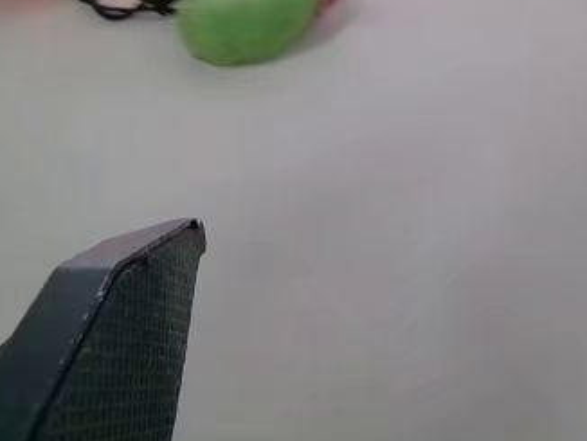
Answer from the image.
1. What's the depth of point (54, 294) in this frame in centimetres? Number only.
7.4
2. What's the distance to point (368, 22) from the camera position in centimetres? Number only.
30.4
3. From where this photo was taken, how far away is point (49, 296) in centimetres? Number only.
7.4
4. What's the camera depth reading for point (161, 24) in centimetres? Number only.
32.2
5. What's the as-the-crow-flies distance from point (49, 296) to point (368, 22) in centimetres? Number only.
25.4
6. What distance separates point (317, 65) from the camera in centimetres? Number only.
28.1
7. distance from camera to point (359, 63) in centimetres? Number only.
27.9
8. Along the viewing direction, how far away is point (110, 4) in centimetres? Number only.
34.6
